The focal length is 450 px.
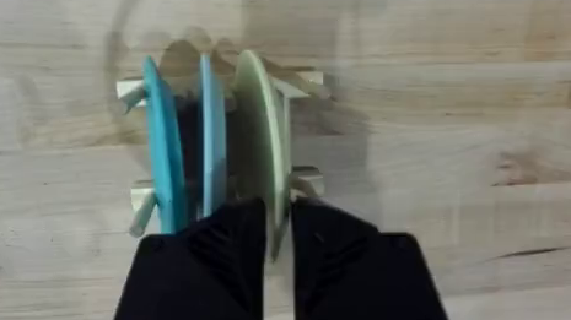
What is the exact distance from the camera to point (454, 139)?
326 millimetres

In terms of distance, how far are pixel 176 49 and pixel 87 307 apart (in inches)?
7.55

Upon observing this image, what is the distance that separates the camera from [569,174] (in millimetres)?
348

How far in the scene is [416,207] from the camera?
33.5cm

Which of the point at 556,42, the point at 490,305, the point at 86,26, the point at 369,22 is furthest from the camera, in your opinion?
the point at 490,305

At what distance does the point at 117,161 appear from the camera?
11.51 inches

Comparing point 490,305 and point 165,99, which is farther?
point 490,305

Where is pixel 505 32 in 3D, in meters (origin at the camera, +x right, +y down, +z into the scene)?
(0.150, -0.087, 0.313)

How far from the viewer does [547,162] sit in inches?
13.50

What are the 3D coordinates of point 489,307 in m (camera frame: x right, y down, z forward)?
(0.167, 0.121, 0.367)

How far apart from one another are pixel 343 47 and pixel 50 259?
0.800 ft

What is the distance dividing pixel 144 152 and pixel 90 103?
4.5 cm

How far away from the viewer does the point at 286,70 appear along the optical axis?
0.957 ft

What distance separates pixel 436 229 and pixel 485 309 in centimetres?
8.9

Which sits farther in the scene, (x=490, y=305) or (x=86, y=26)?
(x=490, y=305)

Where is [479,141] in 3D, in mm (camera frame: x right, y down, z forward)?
(140, -13, 330)

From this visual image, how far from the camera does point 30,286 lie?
30.3cm

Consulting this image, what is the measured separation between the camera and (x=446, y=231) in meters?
0.344

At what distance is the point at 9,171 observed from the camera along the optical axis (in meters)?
0.283

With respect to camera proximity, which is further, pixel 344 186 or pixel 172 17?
pixel 344 186

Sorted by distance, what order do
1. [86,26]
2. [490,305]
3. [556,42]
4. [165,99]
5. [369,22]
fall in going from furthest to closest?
[490,305] → [556,42] → [369,22] → [86,26] → [165,99]

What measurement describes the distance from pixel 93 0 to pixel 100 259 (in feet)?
0.556

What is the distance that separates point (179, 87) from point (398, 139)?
6.05 inches
